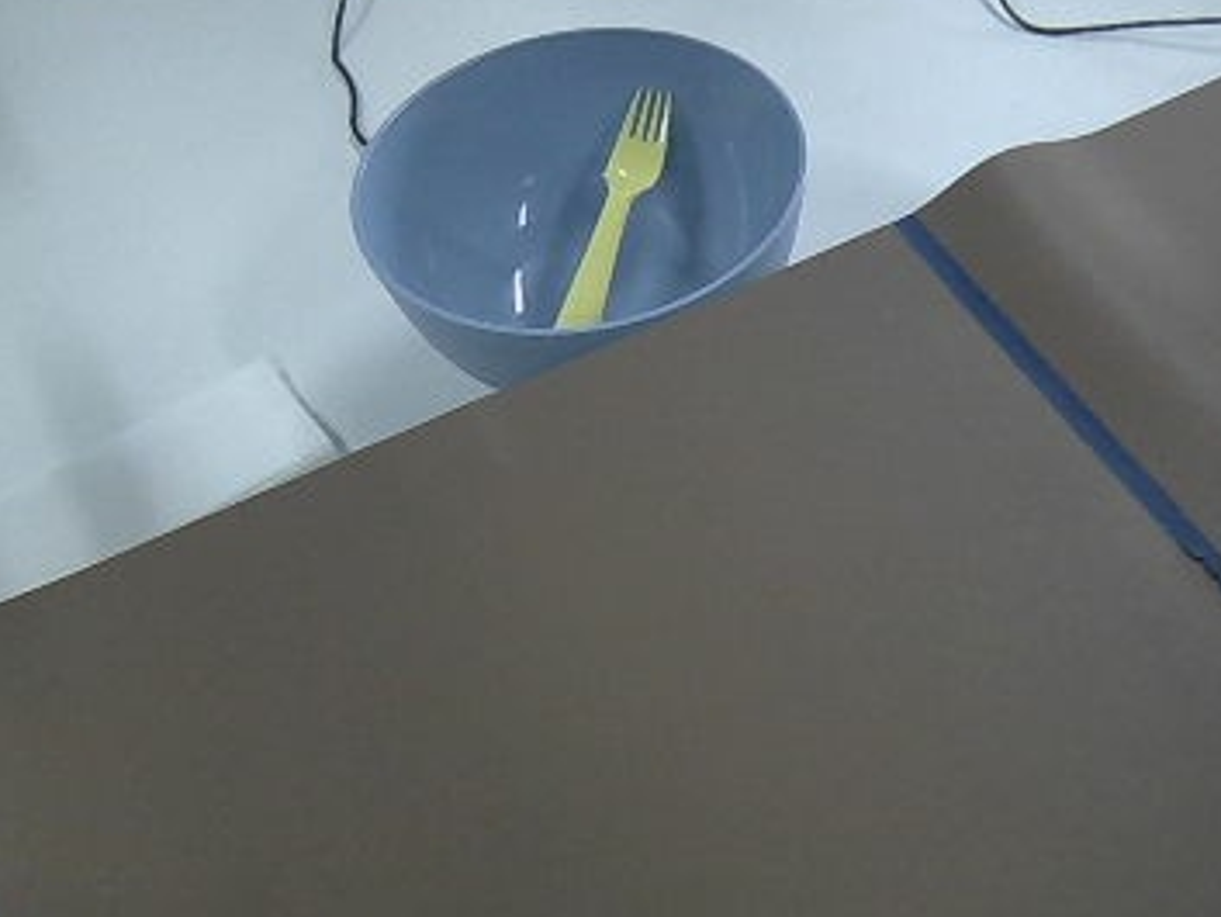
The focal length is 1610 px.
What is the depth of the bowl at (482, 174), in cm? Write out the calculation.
Actual size ≈ 19.3 cm
Opposite edges: (377, 275), (780, 92)
Size in pixels = √((780 - 377)² + (275 - 92)²) = 443 px
Distance from the camera = focal length × actual size / size in pixels = 1610 × 19.3 / 443 = 70.1 cm
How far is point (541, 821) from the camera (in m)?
0.50
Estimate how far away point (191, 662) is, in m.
0.54
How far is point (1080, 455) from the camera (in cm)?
57.6
